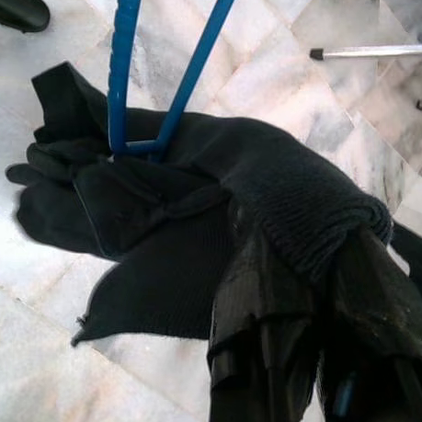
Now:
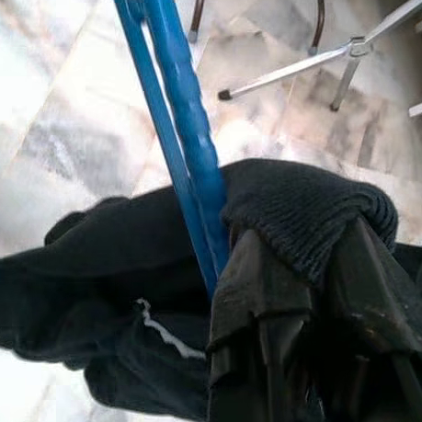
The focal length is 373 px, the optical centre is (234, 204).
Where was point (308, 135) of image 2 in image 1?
[382, 124]
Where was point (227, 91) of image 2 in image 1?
[321, 51]
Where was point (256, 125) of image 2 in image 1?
[336, 96]
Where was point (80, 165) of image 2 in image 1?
[153, 77]
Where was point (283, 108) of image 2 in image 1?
[369, 88]
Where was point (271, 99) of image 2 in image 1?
[361, 75]
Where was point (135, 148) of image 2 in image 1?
[211, 78]
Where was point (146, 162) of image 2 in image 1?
[216, 96]
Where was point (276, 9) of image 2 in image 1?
out of view
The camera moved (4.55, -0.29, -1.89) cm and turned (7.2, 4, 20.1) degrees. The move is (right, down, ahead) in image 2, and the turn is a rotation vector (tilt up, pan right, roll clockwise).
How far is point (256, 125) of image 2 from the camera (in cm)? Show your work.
Match in image 1: (336, 96)
Lens distortion: small
Without the rotation = (336, 96) rotated by (-7.2, -4, -20.1) degrees = (273, 123)
Shift in x = 273 − 256 = 17 px
Pixels from centre = 273 − 234 = 39 px
Depth = (focal length × move right − pixels from centre × move ahead) / shift = (373 × 4.55 − 39 × (-1.89)) / 17 = (1697.15 − (-73.71)) / 17 = 1770.86 / 17 = 104.2 cm
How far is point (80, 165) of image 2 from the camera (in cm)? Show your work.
Match in image 1: (153, 77)
Lens distortion: small
Without the rotation = (153, 77) rotated by (-7.2, -4, -20.1) degrees = (98, 164)
Shift in x = 98 − 80 = 18 px
Pixels from centre = 98 − 234 = -136 px
Depth = (focal length × move right − pixels from centre × move ahead) / shift = (373 × 4.55 − (-136) × (-1.89)) / 18 = (1697.15 − 257.04) / 18 = 1440.11 / 18 = 80.0 cm
